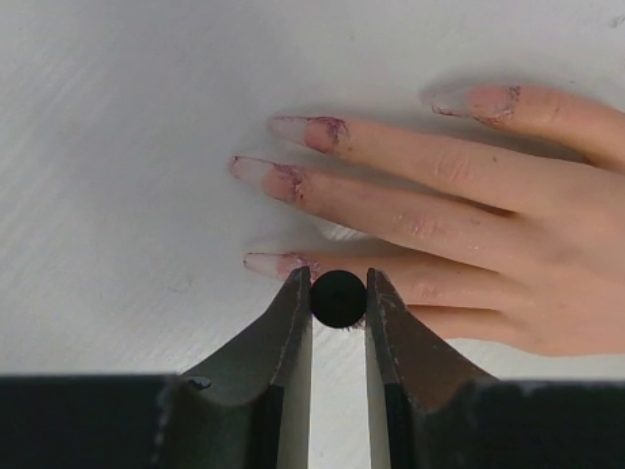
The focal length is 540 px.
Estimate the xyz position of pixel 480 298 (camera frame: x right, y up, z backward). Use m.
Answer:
(0.055, -0.021, -0.172)

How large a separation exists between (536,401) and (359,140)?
5.28 inches

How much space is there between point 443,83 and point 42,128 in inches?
4.98

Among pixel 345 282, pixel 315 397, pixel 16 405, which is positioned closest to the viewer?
pixel 16 405

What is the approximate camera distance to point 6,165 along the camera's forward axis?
6.34 inches

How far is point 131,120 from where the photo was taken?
0.164 m

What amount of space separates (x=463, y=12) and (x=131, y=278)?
0.140m

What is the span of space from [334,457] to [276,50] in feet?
0.487

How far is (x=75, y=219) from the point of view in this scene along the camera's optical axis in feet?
0.551

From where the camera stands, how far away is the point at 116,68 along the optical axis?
0.160m

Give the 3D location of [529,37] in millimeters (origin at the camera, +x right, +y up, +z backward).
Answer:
(75, 69, -179)

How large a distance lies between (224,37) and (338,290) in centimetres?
8.4

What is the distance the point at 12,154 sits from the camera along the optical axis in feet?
0.527

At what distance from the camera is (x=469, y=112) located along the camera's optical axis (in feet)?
0.553

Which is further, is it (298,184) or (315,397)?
(315,397)

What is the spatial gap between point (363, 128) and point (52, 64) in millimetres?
92

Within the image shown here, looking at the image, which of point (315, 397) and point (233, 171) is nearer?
point (233, 171)

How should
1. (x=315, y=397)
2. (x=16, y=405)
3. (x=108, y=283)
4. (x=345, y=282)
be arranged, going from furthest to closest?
(x=315, y=397), (x=108, y=283), (x=345, y=282), (x=16, y=405)

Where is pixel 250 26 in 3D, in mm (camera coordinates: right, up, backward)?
(-19, 64, -163)

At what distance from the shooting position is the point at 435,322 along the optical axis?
181 millimetres

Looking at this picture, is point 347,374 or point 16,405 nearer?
point 16,405

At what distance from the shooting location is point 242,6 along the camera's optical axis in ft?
0.529

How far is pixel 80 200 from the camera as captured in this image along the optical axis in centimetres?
16.7
